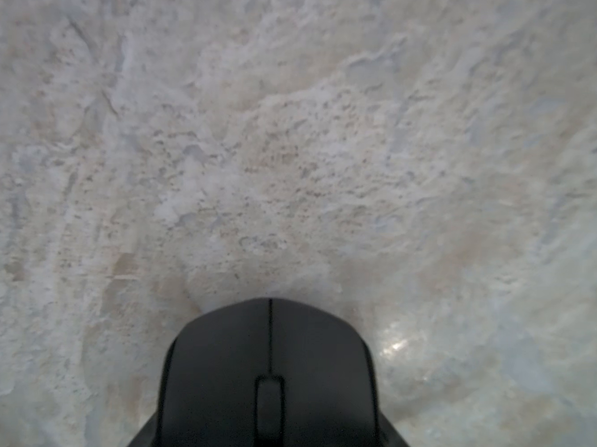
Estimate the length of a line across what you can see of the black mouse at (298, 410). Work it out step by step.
Real size ~ 5.3 cm
Opposite edges: (157, 410), (377, 410)
Apparent size = 377 - 157 = 220 px
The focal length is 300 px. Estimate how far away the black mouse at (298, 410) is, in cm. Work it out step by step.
Depth = focal length * real size / apparent size = 300 * 5.3 / 220 = 7.2 cm
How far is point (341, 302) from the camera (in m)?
0.09
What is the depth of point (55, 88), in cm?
8.3
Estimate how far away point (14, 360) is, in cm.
10.2
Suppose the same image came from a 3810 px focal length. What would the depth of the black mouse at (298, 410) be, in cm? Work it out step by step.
Depth = focal length * real size / apparent size = 3810 * 5.3 / 220 = 91.8 cm
